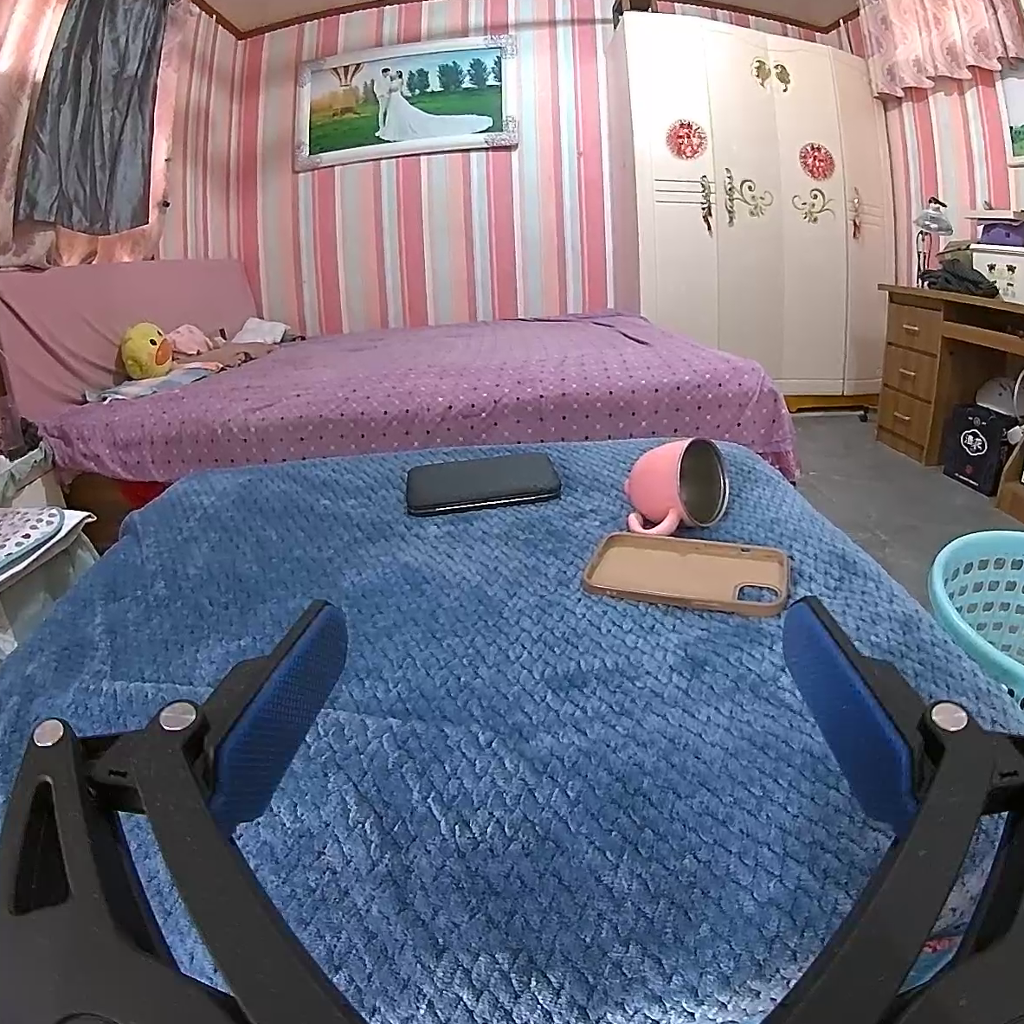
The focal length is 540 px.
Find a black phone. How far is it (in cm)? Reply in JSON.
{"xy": [492, 480], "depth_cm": 53.8}
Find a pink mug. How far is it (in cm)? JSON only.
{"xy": [674, 485], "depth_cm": 42.9}
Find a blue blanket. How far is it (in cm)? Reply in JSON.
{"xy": [550, 805], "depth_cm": 20.6}
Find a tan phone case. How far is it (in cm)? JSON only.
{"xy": [636, 567], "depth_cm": 40.4}
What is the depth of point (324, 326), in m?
2.912
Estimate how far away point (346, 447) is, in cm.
112.8
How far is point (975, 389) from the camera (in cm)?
176.1
